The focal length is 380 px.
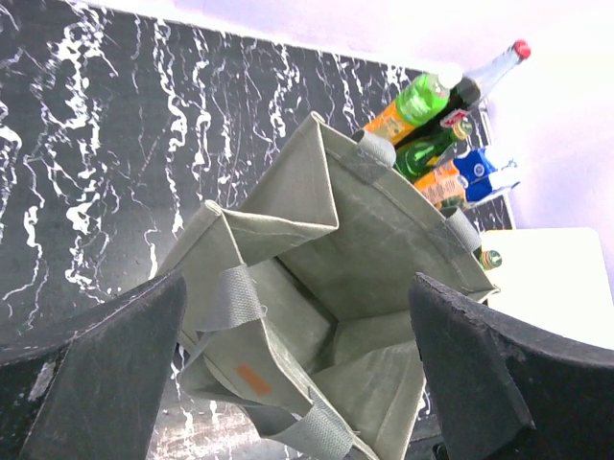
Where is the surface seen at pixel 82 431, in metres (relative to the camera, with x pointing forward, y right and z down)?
(0.079, -0.047, 0.043)

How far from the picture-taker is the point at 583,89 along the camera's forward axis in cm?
76.3

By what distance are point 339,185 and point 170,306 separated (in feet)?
0.885

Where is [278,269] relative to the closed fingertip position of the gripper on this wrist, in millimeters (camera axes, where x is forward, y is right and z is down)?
(429, -31, 38)

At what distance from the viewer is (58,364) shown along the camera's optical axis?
0.071 m

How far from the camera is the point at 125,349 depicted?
98 millimetres

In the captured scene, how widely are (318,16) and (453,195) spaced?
41.0 centimetres

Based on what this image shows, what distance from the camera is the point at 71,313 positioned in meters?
0.456

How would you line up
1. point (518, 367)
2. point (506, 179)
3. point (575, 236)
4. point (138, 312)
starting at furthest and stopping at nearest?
point (575, 236), point (506, 179), point (138, 312), point (518, 367)

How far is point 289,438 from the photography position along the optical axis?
0.268 m

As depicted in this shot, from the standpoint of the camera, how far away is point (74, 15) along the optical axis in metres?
0.562

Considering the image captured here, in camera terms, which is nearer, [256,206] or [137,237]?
[256,206]

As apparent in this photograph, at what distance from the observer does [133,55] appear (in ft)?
1.913

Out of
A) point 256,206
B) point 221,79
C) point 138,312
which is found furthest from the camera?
point 221,79

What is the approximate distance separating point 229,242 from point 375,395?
0.625 ft

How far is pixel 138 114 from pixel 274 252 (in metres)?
0.353

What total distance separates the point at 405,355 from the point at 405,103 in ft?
1.354

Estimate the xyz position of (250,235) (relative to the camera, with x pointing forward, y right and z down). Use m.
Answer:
(0.304, -0.040, 0.002)

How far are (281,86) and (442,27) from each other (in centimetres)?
36.0

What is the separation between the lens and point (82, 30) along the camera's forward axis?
0.561 metres

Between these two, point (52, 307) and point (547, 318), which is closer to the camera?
point (52, 307)

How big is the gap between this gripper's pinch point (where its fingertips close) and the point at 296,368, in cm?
18.8

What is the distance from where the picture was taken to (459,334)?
0.333 ft

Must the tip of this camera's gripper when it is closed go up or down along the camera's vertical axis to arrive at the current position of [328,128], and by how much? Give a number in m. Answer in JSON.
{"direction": "up", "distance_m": 0.109}

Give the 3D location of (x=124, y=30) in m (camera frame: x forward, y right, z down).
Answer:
(0.588, -0.278, -0.321)

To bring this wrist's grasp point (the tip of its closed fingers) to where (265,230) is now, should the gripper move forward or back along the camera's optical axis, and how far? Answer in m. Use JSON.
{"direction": "forward", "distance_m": 0.147}
